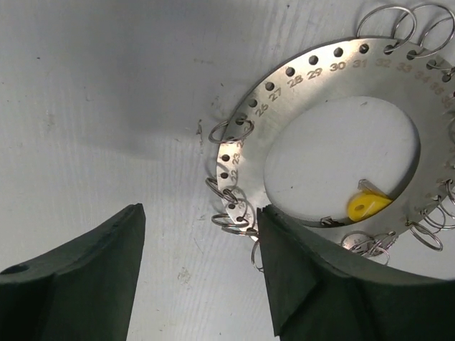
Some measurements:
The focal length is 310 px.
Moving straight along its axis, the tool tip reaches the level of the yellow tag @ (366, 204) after 2.4 cm.
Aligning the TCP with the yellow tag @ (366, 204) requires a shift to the right.
